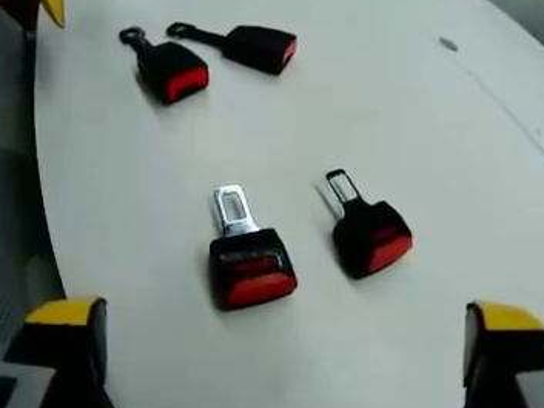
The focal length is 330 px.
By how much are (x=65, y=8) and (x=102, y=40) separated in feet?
0.467

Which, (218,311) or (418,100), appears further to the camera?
(418,100)

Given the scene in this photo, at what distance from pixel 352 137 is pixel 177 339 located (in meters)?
0.231

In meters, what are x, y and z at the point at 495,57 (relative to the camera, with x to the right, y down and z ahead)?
(0.455, -0.278, 0.495)

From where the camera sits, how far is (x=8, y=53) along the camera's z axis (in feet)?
0.884

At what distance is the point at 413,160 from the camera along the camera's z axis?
0.301 metres

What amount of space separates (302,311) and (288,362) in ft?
0.121

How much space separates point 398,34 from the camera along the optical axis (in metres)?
0.438

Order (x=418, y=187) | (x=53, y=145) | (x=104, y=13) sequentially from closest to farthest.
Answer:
(x=53, y=145), (x=418, y=187), (x=104, y=13)

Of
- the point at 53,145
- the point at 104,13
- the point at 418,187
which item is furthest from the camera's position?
the point at 104,13

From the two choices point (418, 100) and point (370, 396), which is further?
point (418, 100)

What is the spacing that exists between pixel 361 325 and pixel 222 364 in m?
0.098

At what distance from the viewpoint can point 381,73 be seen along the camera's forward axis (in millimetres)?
368

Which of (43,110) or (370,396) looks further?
(43,110)

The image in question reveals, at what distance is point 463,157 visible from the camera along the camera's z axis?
320 mm

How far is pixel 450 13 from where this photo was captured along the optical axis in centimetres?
56.4

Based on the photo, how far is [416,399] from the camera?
191mm

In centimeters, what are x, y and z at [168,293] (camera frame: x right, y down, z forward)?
(-6.8, 6.1, 20.5)

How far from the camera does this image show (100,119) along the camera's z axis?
26.4 cm

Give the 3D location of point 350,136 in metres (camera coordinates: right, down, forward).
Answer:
(0.076, -0.064, 0.301)

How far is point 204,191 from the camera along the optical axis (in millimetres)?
247

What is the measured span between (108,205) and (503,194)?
39.4 cm

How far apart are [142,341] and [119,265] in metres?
0.055
